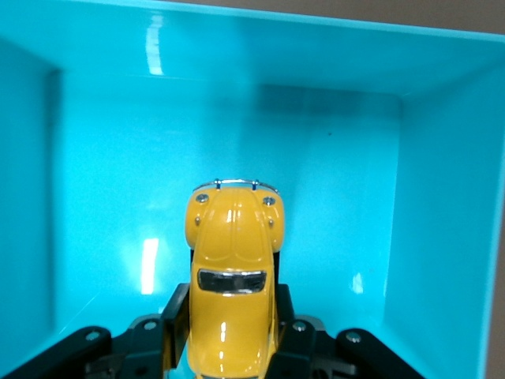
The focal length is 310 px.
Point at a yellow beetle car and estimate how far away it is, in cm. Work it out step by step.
Position in the image: (233, 216)
Endpoints: (191, 279), (276, 279)
Size in the image = 276 − 191 = 85 px
Real size ≈ 3.8 cm
Distance from the camera = focal length × real size ÷ size in the image = 310 × 3.8 ÷ 85 = 13.9 cm
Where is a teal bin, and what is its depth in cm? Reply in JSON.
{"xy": [136, 102], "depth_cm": 25.2}
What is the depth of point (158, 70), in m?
0.237
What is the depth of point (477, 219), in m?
0.199
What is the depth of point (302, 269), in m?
0.280
